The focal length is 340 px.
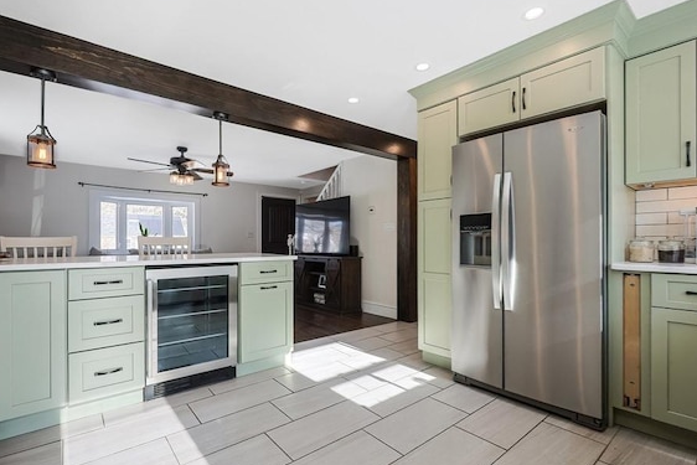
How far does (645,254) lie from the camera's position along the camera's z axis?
2107mm

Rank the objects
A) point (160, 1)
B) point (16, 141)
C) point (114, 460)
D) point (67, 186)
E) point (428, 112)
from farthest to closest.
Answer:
1. point (67, 186)
2. point (16, 141)
3. point (428, 112)
4. point (160, 1)
5. point (114, 460)

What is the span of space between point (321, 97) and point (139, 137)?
2.64m

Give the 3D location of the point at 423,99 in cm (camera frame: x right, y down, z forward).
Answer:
(65, -115, 304)

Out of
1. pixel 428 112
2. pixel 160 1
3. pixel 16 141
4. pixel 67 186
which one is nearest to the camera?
pixel 160 1

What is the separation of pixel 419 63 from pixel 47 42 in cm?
244

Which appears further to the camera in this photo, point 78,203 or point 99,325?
point 78,203

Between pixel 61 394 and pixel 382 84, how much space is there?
10.2 feet

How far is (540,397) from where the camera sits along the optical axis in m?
2.13

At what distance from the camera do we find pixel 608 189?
203 cm

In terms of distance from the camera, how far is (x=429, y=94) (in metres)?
2.98

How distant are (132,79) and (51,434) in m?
2.26

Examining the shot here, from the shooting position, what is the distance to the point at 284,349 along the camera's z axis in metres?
2.90

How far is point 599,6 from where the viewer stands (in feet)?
6.57

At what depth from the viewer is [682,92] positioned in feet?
6.64

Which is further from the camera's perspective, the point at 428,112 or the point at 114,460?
the point at 428,112

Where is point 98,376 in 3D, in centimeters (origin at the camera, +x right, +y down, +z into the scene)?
(-154, 88, 204)

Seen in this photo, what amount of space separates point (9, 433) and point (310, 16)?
2.88 m

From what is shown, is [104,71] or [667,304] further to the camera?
[104,71]

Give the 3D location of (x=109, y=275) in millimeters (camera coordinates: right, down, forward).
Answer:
(-1503, 275, 2104)

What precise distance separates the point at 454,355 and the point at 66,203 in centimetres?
650

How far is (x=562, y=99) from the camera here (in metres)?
2.22

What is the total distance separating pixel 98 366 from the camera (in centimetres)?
204
